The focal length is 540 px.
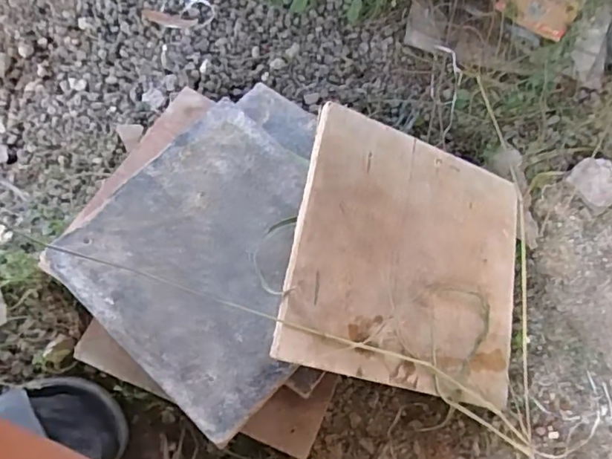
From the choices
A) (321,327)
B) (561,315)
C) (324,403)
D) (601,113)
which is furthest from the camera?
(601,113)

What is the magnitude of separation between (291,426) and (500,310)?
24.3 centimetres

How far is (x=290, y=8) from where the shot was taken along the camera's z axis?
0.686m

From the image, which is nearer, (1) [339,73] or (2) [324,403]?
(2) [324,403]

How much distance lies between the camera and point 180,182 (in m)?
0.544

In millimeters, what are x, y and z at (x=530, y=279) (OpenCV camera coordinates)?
(247, 55, 599)

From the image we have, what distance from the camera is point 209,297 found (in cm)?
51.4

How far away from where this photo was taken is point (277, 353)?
0.444m

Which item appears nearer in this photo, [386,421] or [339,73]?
[386,421]

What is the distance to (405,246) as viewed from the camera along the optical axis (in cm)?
51.8

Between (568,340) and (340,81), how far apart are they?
1.296ft

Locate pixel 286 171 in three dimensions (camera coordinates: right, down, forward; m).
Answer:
(-0.020, -0.059, 0.552)

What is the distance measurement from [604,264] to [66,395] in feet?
1.899

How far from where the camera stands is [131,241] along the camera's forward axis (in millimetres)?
524

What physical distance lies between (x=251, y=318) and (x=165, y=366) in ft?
0.283

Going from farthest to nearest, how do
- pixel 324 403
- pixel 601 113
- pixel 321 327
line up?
pixel 601 113 → pixel 324 403 → pixel 321 327

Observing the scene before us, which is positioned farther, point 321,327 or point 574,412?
point 574,412

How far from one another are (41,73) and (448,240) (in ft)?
1.687

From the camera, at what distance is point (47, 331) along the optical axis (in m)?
0.548

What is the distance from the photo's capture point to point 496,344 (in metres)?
0.550

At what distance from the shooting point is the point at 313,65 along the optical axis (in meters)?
0.678

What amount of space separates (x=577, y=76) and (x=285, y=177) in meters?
0.390

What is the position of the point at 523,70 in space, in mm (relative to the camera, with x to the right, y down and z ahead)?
(262, -191, 656)
